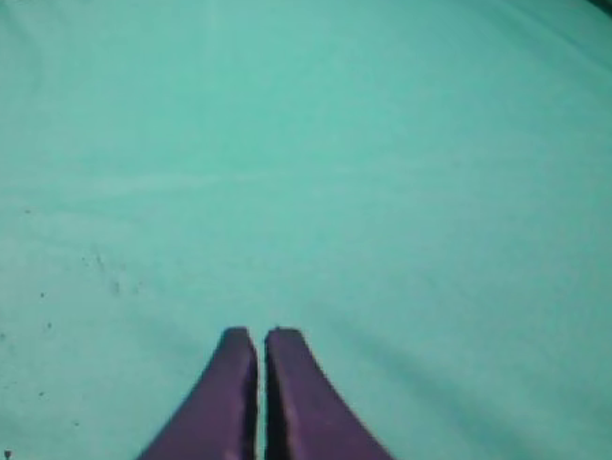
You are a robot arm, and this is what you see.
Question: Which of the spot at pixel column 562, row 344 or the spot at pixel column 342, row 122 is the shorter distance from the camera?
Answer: Going with the spot at pixel column 562, row 344.

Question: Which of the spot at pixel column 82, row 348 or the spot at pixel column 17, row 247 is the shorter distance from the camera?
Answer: Going with the spot at pixel column 82, row 348.

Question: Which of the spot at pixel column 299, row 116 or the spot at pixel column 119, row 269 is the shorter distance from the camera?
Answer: Going with the spot at pixel column 119, row 269.

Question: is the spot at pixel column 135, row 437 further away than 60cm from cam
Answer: No.

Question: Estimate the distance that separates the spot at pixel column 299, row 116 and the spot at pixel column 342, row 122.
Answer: Roughly 3.0cm.

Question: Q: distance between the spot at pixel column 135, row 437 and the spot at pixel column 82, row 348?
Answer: They're about 5.6cm apart.

